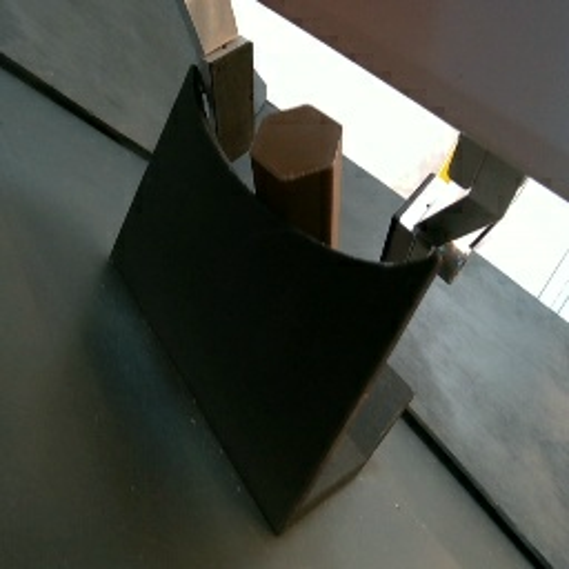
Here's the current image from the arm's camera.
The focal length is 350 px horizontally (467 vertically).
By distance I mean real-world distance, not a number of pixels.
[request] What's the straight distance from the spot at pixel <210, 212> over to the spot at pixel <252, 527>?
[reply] Between the spot at pixel <210, 212> and the spot at pixel <252, 527>, the distance is 8.2 cm.
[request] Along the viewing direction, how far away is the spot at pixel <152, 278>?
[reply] The distance from the camera to the spot at pixel <152, 278> comes out to 14.4 cm.
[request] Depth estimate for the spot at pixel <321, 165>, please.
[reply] Relative to the camera, the spot at pixel <321, 165> sits at a depth of 11.2 cm.
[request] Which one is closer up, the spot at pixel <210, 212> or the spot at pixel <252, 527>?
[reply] Of the two, the spot at pixel <210, 212> and the spot at pixel <252, 527>, the one nearest the camera is the spot at pixel <252, 527>.
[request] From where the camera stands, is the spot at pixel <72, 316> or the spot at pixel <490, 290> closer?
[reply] Looking at the spot at pixel <72, 316> and the spot at pixel <490, 290>, what sits nearer the lens is the spot at pixel <72, 316>.
